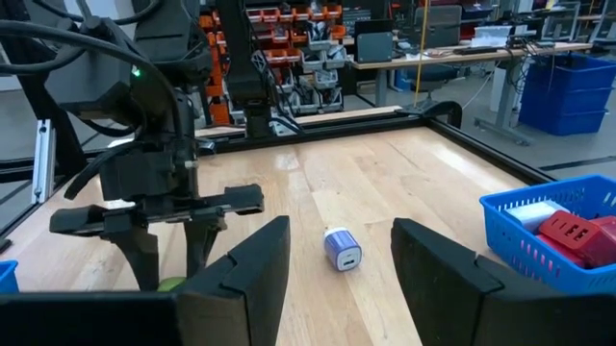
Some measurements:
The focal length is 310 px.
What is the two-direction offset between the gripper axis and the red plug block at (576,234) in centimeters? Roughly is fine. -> 21cm to the right; 8cm down.
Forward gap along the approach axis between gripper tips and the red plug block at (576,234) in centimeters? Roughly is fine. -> Roughly 13cm.
